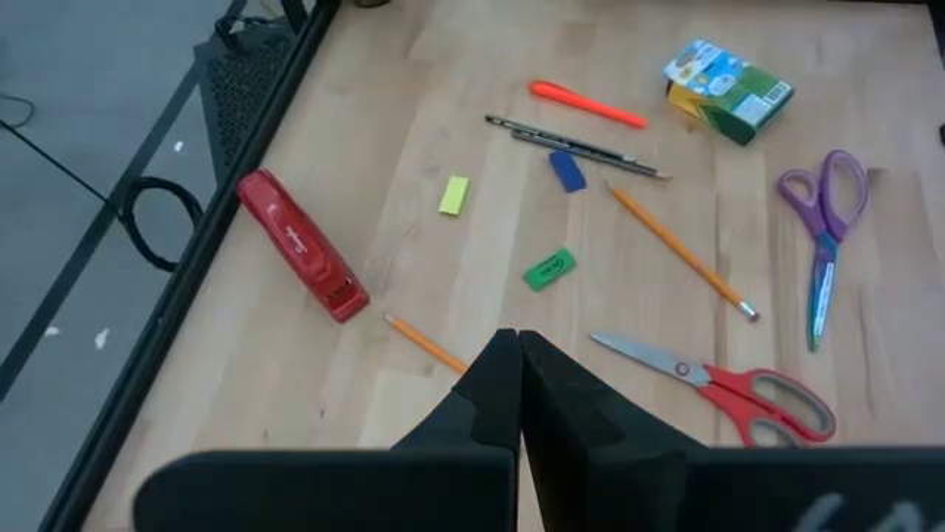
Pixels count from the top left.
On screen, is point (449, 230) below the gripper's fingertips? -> no
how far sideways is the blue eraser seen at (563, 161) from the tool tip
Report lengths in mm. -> right 79 mm
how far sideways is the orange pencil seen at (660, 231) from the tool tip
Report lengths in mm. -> right 164 mm
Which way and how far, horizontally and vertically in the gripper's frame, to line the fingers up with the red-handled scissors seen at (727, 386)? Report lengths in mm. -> right 192 mm; down 163 mm
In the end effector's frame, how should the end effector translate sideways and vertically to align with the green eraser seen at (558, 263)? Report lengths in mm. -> right 66 mm; down 91 mm
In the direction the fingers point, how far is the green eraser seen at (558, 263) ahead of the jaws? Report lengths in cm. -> 32.5 cm
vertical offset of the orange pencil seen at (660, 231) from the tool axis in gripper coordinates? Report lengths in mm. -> down 65 mm
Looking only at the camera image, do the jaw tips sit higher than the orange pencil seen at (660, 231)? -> no
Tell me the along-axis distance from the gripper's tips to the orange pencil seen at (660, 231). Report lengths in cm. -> 34.4 cm
